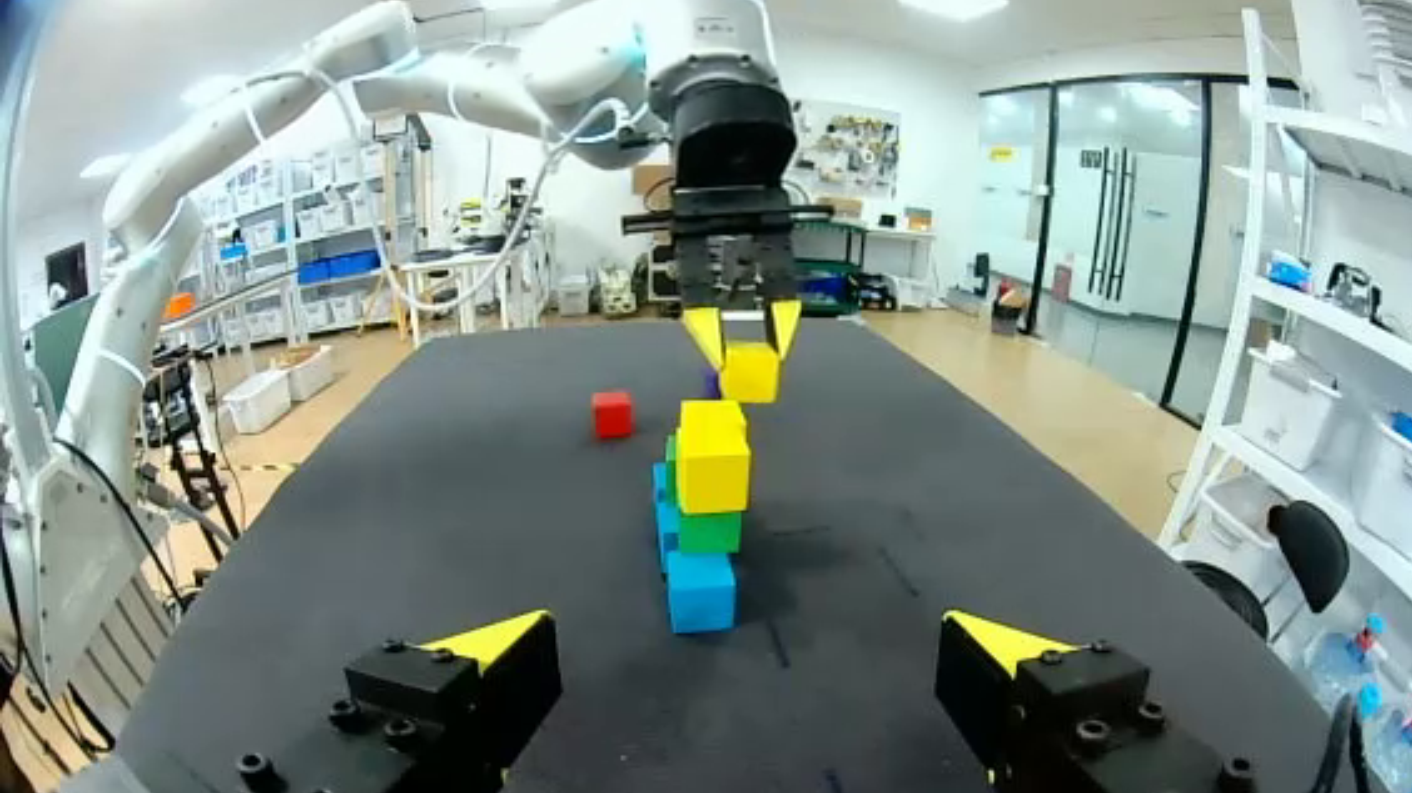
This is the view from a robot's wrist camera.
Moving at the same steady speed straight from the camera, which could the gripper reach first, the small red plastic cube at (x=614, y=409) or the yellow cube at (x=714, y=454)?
the yellow cube
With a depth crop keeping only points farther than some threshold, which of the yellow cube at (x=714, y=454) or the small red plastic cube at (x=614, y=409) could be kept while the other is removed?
the small red plastic cube
